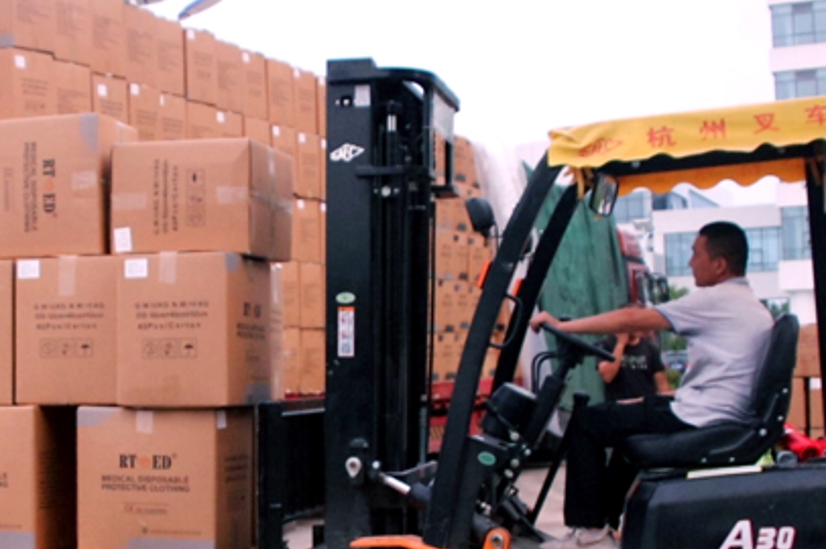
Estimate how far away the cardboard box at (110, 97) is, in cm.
784.8
